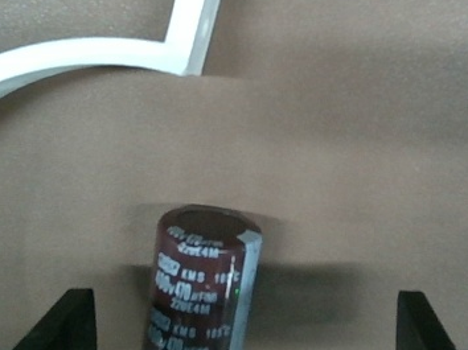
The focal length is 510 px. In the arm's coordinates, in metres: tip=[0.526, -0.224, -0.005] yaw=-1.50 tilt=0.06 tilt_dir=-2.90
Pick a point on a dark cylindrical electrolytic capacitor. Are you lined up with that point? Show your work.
Dark cylindrical electrolytic capacitor: at (208, 245)
Where the gripper would land: (245, 319)
Offset right in the image ≈ -0.008 m
Offset up in the image ≈ 0.035 m
Image right, in the arm's axes = (cos(yaw), sin(yaw)) = (cos(-1.50), sin(-1.50)) = (0.071, -0.997)
Image up, in the arm's axes = (-sin(yaw), cos(yaw)) = (0.997, 0.071)
Move = offset right · image right + offset up · image up = -0.008 · (0.071, -0.997) + 0.035 · (0.997, 0.071) = (0.034, 0.010) m
New position = tip + move = (0.526, -0.224) + (0.034, 0.010) = (0.560, -0.214) m
Distance to move = √(0.034² + 0.010²) = 0.035 m
Lined up (within 0.02 m)? 0.035 ≥ 0.02, so no
